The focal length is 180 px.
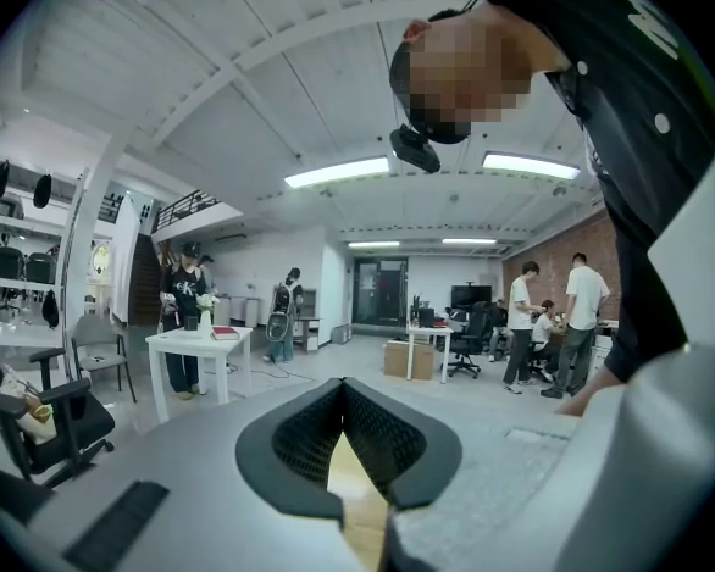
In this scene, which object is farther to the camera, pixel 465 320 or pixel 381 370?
pixel 465 320

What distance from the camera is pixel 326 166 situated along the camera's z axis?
180.5 cm

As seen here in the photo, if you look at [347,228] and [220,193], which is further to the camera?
[347,228]

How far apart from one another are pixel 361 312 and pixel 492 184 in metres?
5.31

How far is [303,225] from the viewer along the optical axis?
4232mm

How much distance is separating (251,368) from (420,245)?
5.07 meters

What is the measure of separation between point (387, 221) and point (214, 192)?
354.2 cm

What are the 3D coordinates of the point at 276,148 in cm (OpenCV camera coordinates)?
(-100.8, -175.9, 188.0)

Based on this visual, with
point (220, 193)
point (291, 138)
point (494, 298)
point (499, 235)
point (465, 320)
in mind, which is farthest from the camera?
point (494, 298)

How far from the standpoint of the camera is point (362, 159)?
169.5 cm

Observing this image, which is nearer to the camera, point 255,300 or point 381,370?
point 381,370

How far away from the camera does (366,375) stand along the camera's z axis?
2801mm

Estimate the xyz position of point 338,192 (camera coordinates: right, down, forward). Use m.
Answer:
(-0.315, -1.635, 2.976)

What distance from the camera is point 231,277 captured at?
455.4 centimetres

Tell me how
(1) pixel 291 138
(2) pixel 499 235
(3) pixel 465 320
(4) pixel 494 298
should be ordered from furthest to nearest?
1. (4) pixel 494 298
2. (3) pixel 465 320
3. (2) pixel 499 235
4. (1) pixel 291 138

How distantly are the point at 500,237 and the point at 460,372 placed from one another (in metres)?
3.41

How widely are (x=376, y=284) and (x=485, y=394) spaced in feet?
15.74

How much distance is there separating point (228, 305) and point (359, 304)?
4.18 m

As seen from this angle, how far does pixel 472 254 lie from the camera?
17.792 ft

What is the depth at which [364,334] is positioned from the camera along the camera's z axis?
19.211ft

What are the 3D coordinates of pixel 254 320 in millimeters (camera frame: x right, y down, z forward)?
(-2623, 886, 4269)

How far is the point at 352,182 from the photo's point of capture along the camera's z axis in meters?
2.68

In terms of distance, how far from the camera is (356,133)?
5.647ft
